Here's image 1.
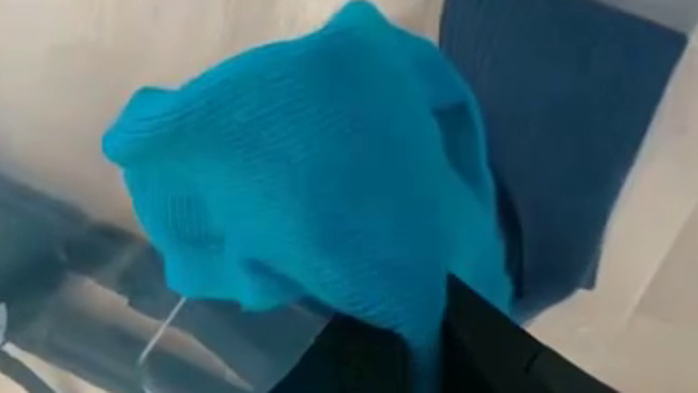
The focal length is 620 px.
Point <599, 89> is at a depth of 0.212 metres.
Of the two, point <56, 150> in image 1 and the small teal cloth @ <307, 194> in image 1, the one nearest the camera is the small teal cloth @ <307, 194> in image 1.
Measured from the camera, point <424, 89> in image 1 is 0.104 metres away.
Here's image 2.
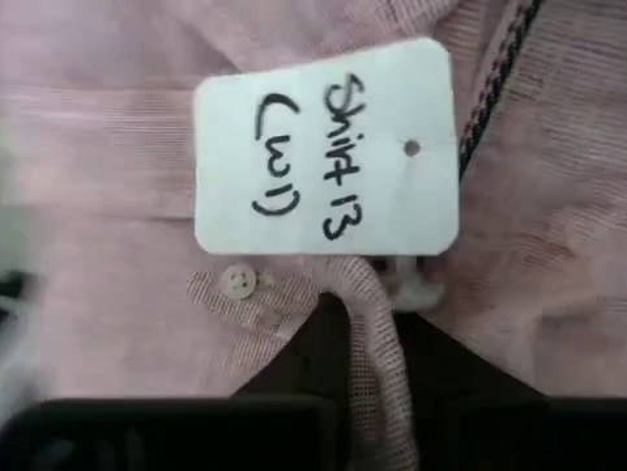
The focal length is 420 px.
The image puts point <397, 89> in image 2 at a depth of 0.084 metres.
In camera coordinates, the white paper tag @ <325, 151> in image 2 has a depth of 0.086 metres.
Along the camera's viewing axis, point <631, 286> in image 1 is 0.262 metres out.
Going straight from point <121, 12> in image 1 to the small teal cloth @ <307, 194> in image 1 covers 0.216 metres.
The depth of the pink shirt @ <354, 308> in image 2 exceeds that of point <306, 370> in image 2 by 0.021 metres.
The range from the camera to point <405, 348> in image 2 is 0.073 metres.
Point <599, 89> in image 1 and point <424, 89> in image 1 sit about 0.132 metres from each other.
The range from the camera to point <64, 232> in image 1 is 0.279 metres.
